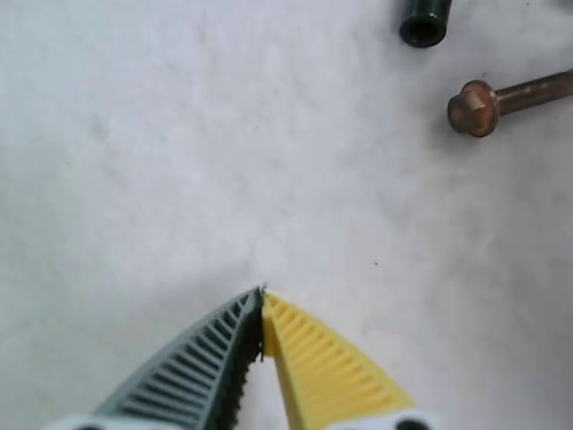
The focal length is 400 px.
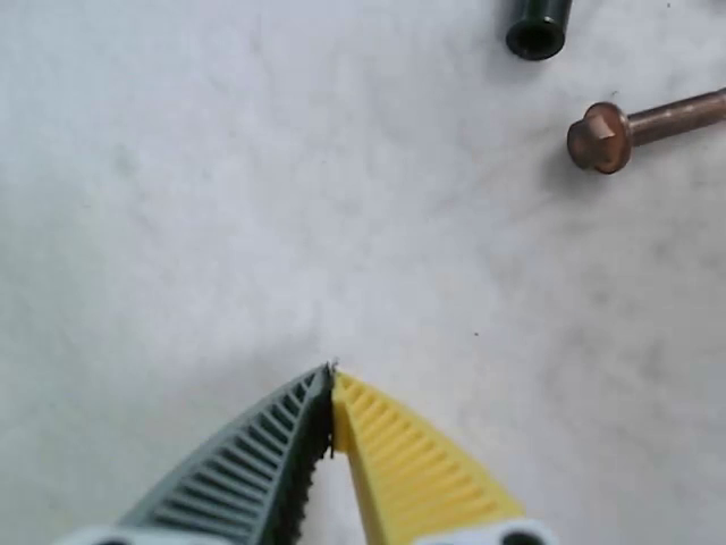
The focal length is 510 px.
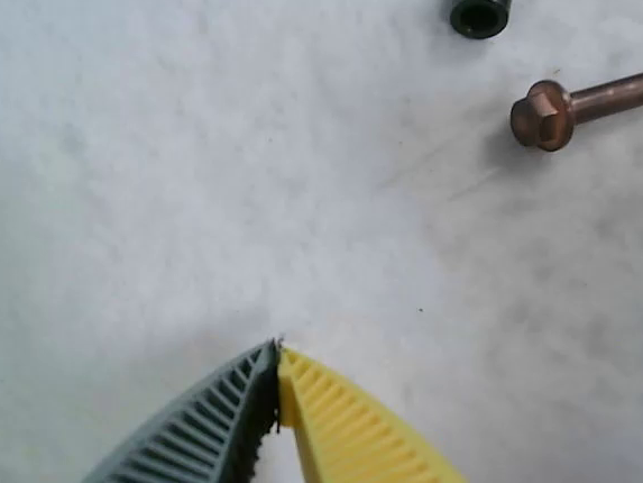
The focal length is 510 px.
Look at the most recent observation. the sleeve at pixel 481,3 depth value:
0.16 m
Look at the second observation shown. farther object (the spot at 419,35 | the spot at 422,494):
the spot at 419,35
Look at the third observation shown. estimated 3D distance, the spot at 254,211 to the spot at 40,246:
0.07 m
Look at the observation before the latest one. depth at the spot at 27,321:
0.15 m
